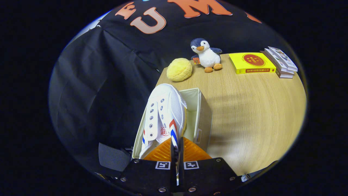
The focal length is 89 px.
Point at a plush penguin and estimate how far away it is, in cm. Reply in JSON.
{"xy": [206, 55], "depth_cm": 39.1}
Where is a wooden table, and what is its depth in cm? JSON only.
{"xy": [252, 108], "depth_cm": 25.0}
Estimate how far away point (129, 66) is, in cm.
79.1
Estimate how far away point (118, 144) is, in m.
0.728
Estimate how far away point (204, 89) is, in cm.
42.1
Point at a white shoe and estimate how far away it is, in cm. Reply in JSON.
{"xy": [163, 116], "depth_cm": 14.7}
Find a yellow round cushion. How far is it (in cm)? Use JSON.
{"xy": [179, 70], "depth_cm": 44.8}
